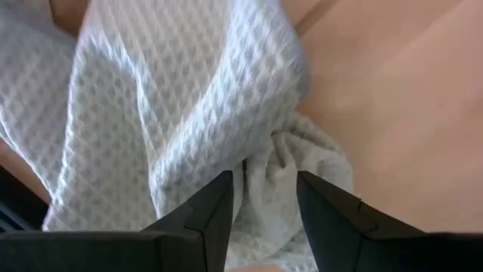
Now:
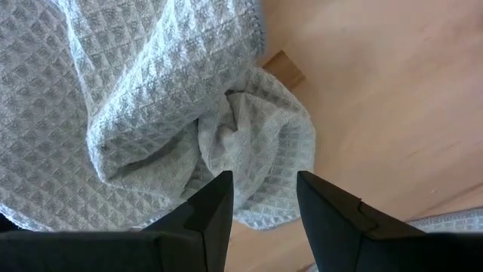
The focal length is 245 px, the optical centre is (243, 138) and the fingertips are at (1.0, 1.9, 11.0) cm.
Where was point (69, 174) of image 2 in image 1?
[125, 216]
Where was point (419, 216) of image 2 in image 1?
out of view
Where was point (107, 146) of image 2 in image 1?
[170, 188]
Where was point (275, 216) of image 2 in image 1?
out of view
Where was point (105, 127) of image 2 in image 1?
[169, 169]
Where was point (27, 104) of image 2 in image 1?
[97, 154]
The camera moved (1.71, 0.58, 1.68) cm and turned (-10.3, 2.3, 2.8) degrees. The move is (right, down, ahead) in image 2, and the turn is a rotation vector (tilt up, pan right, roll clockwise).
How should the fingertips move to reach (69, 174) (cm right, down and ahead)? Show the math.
Same point in image 1: (125, 216)
Lens distortion: small
With the camera's turn undone = (125, 216) rotated by (10.3, -2.3, -2.8) degrees = (121, 176)
Shift in x = 121 − 69 = 52 px
Pixels from centre = 121 − 243 = -122 px
Depth = (focal length × move right − pixels from centre × move ahead) / shift = (245 × 1.71 − (-122) × 1.68) / 52 = (418.95 − (-204.96)) / 52 = 623.91 / 52 = 12.0 cm
Right of the camera = (x − centre x) × depth / focal length = (69 − 243) × 12.0 / 245 = -8.5 cm
Down from the camera = (y − centre y) × depth / focal length = (174 − 138) × 12.0 / 245 = 1.8 cm
Offset = (right, down, depth) − fingertips = (-8.5, 1.8, 12.0) − (1.0, 1.9, 11.0) = (-9.5, -0.1, 1.0) cm
Between the fingers? no
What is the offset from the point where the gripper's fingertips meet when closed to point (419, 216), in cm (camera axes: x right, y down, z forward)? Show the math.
Same point in image 1: out of view, so can't triangulate
Estimated depth ≈ 19.0 cm
Right of the camera ≈ 13.8 cm
Down from the camera ≈ 6.1 cm
Offset = (right, down, depth) − fingertips = (13.8, 6.1, 19.0) − (1.0, 1.9, 11.0) = (12.8, 4.2, 8.0) cm
Between the fingers? no
